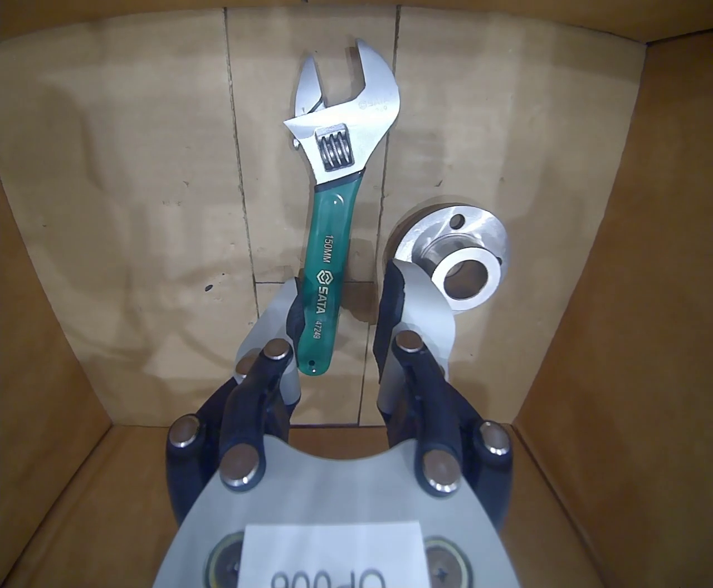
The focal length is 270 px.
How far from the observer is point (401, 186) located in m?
0.119

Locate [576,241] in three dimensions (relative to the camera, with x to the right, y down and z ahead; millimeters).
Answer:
(120, -22, 133)

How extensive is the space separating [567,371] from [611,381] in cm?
2.6

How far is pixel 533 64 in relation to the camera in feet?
0.326

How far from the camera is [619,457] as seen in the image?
116mm

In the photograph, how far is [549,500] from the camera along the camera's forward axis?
0.146m

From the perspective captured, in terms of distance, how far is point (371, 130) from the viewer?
10.6 cm

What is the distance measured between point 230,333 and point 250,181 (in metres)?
0.080

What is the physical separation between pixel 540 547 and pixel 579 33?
247 millimetres

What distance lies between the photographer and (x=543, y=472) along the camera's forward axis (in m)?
0.161

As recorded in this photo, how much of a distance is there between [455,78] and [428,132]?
0.022 metres

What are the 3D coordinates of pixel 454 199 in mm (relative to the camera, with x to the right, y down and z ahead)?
(49, -39, 122)

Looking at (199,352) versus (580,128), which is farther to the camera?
(199,352)

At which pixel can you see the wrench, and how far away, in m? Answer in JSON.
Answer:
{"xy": [334, 221], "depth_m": 0.118}

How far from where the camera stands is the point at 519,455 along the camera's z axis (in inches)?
6.79

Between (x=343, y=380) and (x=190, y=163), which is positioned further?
(x=343, y=380)

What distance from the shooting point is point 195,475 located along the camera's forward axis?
0.198 feet
